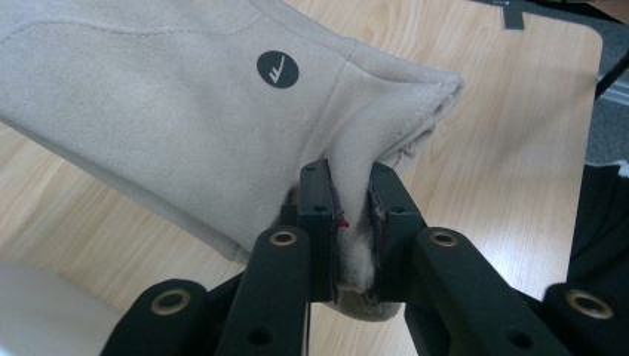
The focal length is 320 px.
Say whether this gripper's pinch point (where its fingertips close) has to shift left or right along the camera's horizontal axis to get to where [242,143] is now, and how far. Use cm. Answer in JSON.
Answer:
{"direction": "left", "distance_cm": 3.8}

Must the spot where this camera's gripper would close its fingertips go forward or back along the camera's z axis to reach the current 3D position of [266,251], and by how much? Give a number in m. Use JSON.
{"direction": "back", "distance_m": 0.046}

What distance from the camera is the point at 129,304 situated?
0.27m

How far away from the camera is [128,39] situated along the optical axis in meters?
0.13

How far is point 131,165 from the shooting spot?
11.5cm

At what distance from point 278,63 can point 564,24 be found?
388 millimetres

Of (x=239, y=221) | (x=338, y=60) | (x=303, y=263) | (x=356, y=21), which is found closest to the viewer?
(x=303, y=263)

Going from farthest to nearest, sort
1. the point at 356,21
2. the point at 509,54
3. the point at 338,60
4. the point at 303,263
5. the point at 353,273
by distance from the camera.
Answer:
the point at 356,21 > the point at 509,54 > the point at 338,60 > the point at 353,273 > the point at 303,263

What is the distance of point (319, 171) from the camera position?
0.10 meters

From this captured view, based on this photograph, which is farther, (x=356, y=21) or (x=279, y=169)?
(x=356, y=21)

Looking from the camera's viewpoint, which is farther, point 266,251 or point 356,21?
point 356,21

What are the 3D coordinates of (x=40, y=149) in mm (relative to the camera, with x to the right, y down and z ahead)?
(-303, -32, 354)

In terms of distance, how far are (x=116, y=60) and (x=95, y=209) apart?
24.2 centimetres

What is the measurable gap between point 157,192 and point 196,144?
2.3 cm

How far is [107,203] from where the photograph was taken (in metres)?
0.32

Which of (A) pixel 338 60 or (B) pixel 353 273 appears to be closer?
(B) pixel 353 273

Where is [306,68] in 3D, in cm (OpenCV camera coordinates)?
(-0.4, -5.3, 15.7)

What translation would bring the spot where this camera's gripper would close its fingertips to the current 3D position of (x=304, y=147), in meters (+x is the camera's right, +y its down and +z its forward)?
(-0.014, -0.020, 0.016)

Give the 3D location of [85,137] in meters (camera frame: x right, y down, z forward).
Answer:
(-0.083, -0.015, 0.116)

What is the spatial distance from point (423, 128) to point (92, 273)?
30.7cm

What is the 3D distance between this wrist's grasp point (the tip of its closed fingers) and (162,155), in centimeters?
6.9

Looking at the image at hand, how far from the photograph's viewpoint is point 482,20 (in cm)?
38.3

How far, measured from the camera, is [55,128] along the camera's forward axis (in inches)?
4.53

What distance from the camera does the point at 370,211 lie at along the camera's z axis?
0.298ft

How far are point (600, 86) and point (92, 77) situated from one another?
46.9 centimetres

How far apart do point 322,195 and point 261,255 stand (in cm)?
2.7

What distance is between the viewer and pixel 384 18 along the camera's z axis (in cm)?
39.9
